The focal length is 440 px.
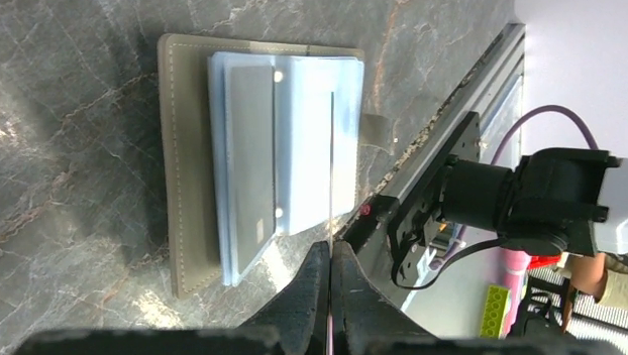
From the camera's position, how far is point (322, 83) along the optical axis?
9.38 inches

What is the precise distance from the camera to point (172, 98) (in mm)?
159

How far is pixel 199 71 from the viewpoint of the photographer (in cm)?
16.8

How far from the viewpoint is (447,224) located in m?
0.449

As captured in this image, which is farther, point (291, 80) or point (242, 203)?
point (291, 80)

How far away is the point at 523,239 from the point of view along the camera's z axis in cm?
35.0

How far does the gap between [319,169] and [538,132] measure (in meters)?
0.528

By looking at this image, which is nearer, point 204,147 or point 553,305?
point 204,147

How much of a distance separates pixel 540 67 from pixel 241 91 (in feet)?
1.795

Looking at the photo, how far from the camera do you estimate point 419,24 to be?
34.7 centimetres

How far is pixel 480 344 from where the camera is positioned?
3.2 centimetres

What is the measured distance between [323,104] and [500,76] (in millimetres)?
368

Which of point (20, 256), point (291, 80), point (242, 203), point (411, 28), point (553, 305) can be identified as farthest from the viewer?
point (553, 305)

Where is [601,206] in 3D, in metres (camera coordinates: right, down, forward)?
(0.216, 0.021, 0.315)

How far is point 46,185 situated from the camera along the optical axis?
0.500 feet

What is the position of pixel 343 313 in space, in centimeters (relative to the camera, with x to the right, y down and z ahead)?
(0.6, 2.7, 8.6)

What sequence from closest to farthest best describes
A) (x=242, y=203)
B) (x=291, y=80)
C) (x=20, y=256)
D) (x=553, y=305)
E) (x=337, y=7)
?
(x=20, y=256) → (x=242, y=203) → (x=291, y=80) → (x=337, y=7) → (x=553, y=305)

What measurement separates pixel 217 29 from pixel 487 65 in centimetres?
38.2

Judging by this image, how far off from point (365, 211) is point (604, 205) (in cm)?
18.1

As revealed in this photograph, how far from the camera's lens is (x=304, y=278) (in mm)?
109

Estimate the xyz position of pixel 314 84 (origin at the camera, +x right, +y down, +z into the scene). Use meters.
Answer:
(0.001, -0.049, 0.233)

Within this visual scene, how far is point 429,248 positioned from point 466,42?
209 mm

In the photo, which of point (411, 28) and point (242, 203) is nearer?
point (242, 203)
